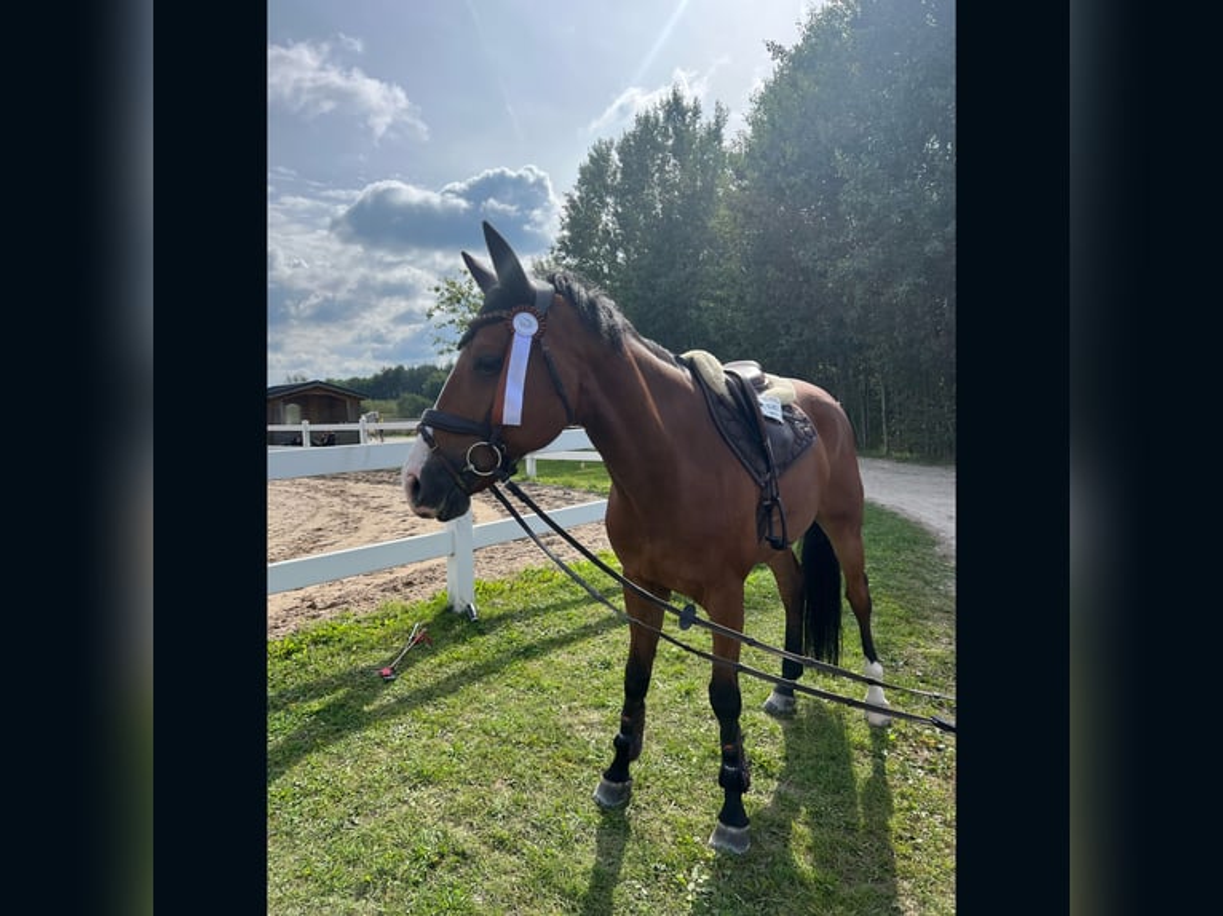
### depth from camera for the horse located at [655, 490]
Measure in meters.
2.14m

### Please determine how far apart the rein located at [708, 624] and the horse located at [655, 490] are. Measure in meters.
0.47m

